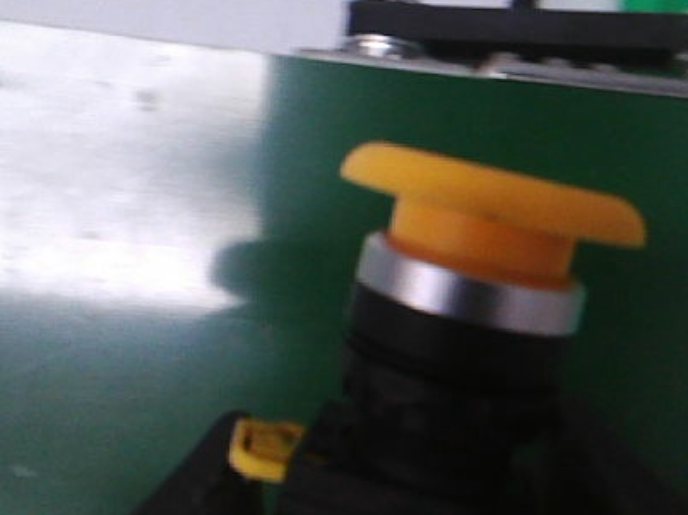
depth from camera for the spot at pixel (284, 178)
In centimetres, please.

21.7 cm.

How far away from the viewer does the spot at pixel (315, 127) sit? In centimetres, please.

21.8 cm.

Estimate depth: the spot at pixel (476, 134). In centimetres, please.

22.0 cm.

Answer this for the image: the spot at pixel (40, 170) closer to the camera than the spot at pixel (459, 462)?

No.

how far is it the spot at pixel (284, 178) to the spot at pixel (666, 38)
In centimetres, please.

11.4 cm.

